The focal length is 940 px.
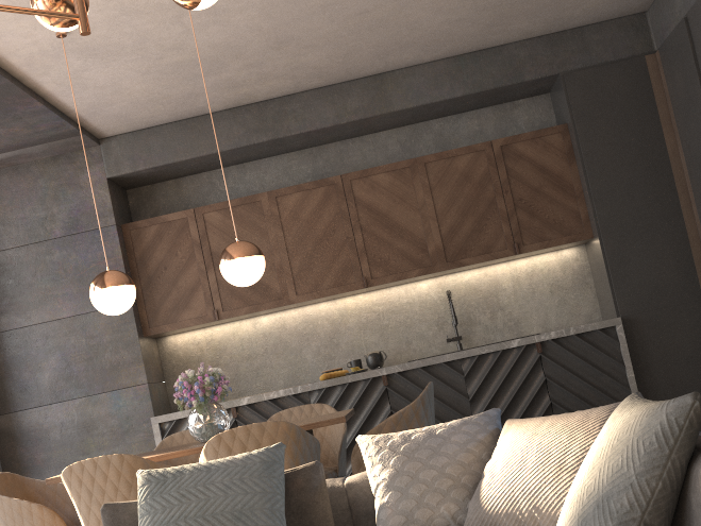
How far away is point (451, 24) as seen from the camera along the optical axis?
6.27 m

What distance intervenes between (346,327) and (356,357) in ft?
0.80

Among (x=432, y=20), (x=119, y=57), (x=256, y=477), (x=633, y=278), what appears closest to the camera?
(x=256, y=477)

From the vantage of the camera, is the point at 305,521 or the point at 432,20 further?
the point at 432,20

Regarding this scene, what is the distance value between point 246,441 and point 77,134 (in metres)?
3.50

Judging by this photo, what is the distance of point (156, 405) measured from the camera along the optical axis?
22.6 ft

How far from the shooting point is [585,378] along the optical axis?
21.5 ft

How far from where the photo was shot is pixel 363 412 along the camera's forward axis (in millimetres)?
6605

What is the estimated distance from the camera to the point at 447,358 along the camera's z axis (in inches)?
259

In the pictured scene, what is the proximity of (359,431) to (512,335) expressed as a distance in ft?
4.79

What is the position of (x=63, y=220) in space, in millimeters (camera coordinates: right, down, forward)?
(-2130, -313, 6964)

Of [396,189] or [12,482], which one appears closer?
[12,482]

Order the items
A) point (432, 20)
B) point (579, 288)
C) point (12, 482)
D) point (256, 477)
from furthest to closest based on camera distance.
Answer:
1. point (579, 288)
2. point (432, 20)
3. point (12, 482)
4. point (256, 477)

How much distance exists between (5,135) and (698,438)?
5.50 metres

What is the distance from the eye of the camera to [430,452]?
3.08 meters

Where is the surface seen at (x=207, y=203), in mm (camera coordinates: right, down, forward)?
(-1122, -465, 7413)

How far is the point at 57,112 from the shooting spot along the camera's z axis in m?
6.18

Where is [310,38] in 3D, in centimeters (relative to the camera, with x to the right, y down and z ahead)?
(-25, -140, 595)

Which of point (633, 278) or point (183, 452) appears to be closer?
point (183, 452)

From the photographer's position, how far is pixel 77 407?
6808 millimetres

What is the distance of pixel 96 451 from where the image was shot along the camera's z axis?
266 inches

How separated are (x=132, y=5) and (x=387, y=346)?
333 centimetres

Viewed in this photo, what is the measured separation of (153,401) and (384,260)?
1988 mm
